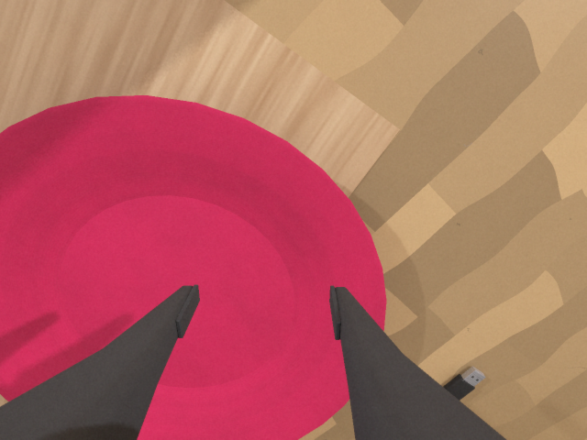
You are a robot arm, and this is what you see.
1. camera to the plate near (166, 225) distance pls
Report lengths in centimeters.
20.6
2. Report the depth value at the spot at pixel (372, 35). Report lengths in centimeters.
17.4
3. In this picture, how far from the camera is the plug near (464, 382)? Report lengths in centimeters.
25.8
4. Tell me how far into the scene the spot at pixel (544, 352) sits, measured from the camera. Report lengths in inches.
10.2
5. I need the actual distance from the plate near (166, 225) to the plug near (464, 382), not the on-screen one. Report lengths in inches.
9.6
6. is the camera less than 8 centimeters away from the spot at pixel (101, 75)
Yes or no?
No
